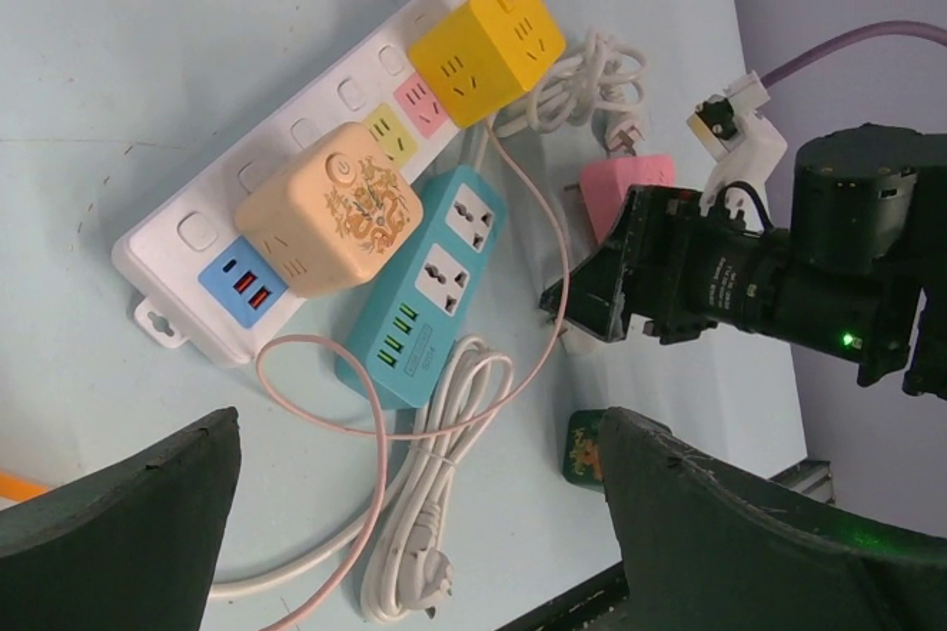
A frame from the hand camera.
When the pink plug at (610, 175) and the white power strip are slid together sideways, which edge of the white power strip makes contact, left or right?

Right

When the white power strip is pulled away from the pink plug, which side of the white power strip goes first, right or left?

Left

